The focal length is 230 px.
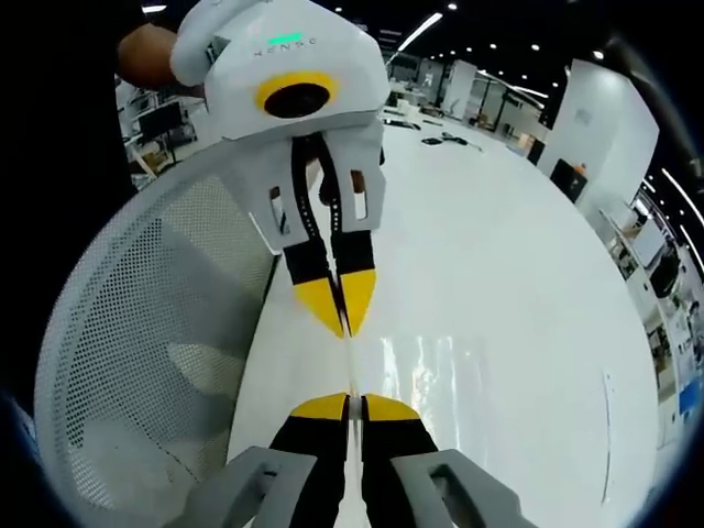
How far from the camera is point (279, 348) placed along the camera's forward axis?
218 millimetres

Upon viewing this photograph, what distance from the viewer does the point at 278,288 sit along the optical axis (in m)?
0.260

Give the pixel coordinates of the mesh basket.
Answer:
(143, 330)

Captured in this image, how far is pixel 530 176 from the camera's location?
80.0 cm

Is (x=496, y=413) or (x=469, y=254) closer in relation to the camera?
(x=496, y=413)

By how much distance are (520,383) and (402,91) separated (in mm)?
5439

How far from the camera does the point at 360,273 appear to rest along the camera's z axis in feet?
0.449

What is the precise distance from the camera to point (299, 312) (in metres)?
0.245

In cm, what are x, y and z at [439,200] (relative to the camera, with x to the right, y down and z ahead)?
(17.8, -17.0, 43.0)

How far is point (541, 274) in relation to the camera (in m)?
0.344

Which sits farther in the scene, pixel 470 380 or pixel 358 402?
pixel 470 380

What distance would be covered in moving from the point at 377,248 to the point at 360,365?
166 millimetres

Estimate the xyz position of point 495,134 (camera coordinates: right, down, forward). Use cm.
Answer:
(358.8, -374.3, 410.9)

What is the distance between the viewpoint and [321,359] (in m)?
0.218

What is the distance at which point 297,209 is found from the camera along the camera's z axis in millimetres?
120

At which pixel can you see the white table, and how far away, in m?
(506, 253), 0.360 m

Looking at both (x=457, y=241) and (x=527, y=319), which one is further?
(x=457, y=241)

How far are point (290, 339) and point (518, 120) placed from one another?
21.746 feet

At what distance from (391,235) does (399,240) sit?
0.015 metres
